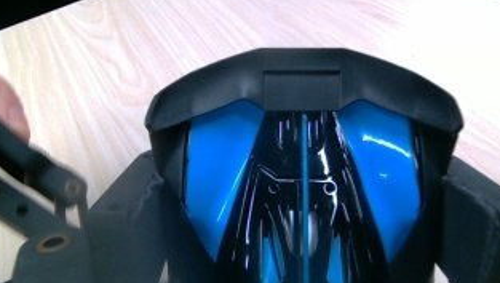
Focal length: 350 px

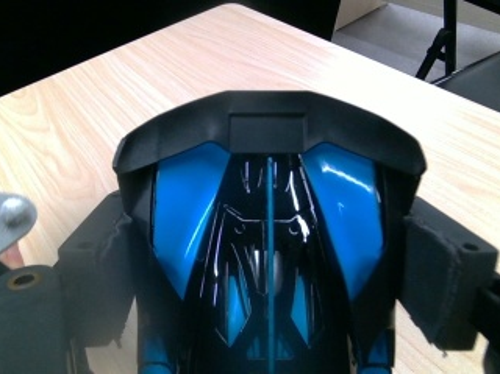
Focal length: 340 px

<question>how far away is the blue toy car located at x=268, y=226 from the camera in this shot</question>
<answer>approx. 78 mm</answer>
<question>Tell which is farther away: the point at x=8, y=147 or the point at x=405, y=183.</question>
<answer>the point at x=8, y=147</answer>
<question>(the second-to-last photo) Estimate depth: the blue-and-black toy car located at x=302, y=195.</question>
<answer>approx. 75 mm</answer>
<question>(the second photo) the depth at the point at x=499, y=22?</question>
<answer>approx. 1432 mm</answer>
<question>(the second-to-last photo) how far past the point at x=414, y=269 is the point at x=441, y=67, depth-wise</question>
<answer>approx. 211 mm</answer>
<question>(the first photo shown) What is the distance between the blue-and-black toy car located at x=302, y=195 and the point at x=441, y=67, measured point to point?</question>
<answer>approx. 267 mm</answer>
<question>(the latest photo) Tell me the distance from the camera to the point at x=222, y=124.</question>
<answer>approx. 74 mm</answer>
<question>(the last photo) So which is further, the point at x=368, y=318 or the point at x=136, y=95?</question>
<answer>the point at x=136, y=95</answer>
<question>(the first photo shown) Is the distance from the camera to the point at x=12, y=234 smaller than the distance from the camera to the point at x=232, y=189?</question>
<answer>no</answer>
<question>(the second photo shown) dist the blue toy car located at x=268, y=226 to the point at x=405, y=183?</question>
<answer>approx. 33 mm</answer>
